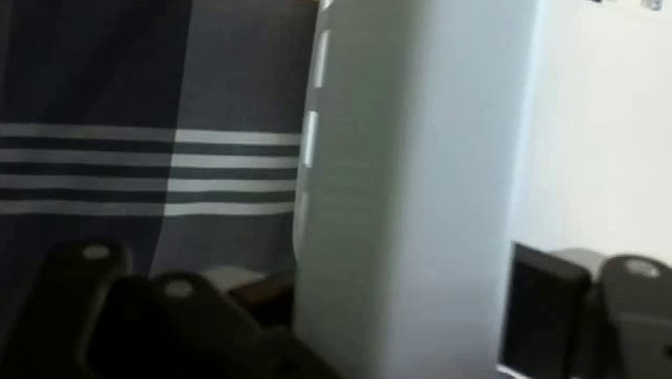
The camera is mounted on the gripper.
Tell which is farther away: the point at <637, 140> or the point at <138, 231>. Reply in plain English.
The point at <637, 140>, it's more distant.

Which is the closer of the two, the point at <33, 195> or the point at <478, 270>? Reply in plain English.
The point at <478, 270> is closest.

How far away from the viewer does the point at <205, 331> sit? Reply in plain English.
4.3 inches, roughly.

Estimate depth: the point at <476, 324>. Reply in plain English.
About 4.7 inches from the camera.

is the camera less than 8 inches away from the point at <73, 302>
Yes.

